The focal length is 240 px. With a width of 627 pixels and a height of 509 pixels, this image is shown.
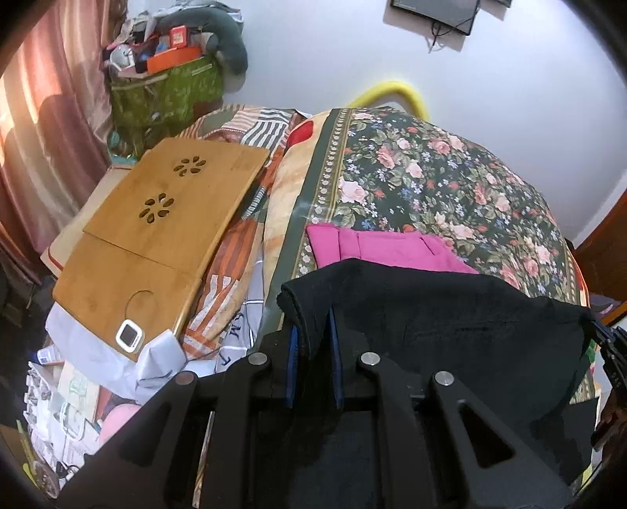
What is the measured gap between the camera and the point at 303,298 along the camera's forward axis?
0.11 metres

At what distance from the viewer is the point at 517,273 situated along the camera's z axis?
325 mm

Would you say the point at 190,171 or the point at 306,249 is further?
the point at 190,171

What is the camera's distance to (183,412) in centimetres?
4.8

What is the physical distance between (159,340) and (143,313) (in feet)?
0.23

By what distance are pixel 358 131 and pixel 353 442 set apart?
0.56m

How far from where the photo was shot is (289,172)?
0.46 metres

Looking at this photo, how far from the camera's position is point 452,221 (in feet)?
1.53

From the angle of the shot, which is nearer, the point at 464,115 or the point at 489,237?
the point at 489,237

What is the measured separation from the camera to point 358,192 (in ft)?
1.39

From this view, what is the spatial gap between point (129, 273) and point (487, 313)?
48.1 centimetres

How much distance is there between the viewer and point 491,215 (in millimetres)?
458

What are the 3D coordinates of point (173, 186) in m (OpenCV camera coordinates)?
(-0.296, -0.139, 0.432)

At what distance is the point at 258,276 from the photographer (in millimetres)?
383

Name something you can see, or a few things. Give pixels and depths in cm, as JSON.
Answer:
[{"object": "wooden lap desk", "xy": [157, 235], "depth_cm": 36.4}, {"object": "floral bedspread", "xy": [431, 184], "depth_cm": 47.8}]

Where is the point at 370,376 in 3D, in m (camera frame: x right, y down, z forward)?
(0.018, 0.040, 0.069)

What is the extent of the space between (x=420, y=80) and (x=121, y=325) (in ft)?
4.82

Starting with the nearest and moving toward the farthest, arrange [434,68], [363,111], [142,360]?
[142,360] → [363,111] → [434,68]
